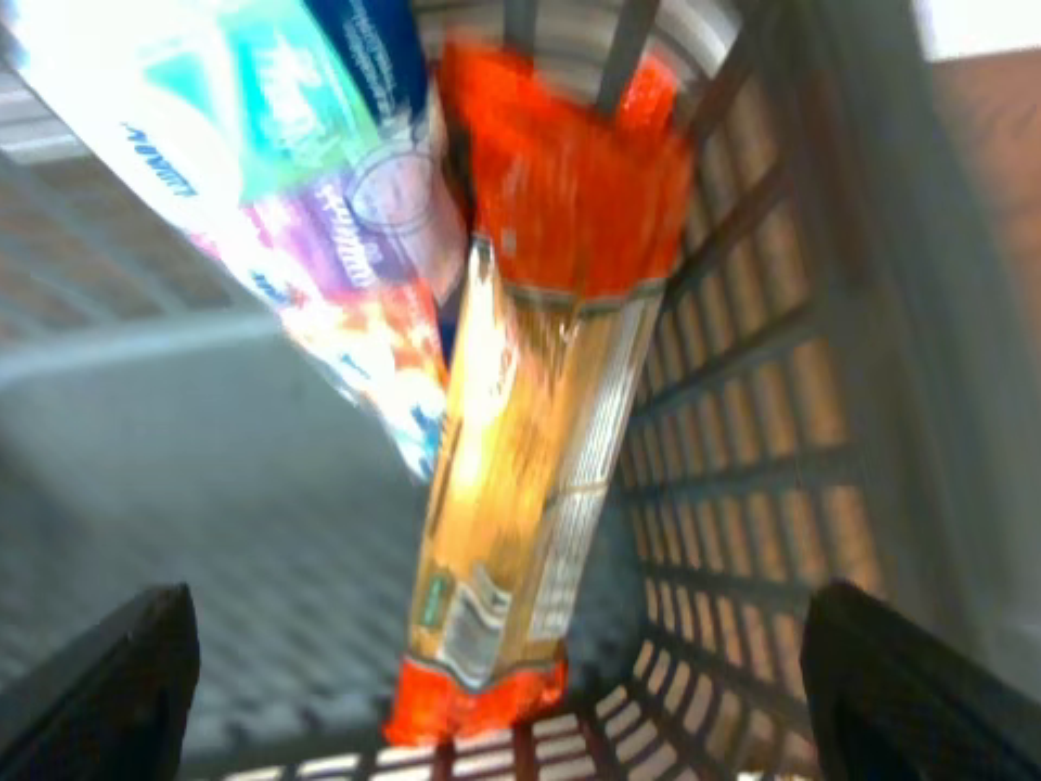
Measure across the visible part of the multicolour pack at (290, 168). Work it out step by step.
Real size ≈ 7.1 cm
Edges: (206, 253), (417, 41)
Size in the image = √((417 - 206)² + (253 - 41)²) = 299 px
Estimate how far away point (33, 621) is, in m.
0.353
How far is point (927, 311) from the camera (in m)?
0.135
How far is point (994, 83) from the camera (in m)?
0.447
